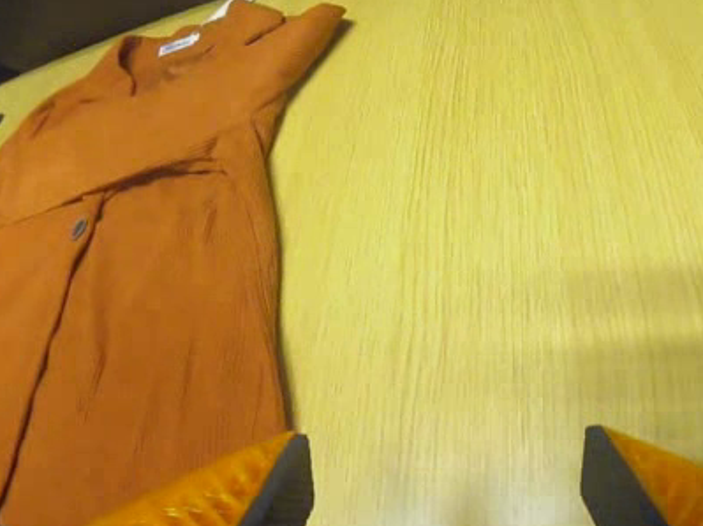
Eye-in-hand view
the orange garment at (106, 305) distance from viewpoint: 35 cm.
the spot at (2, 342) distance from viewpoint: 38 cm.
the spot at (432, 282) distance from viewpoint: 28 cm.
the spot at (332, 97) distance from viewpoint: 42 cm.
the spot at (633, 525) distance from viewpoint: 10 cm.
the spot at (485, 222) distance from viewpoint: 29 cm.
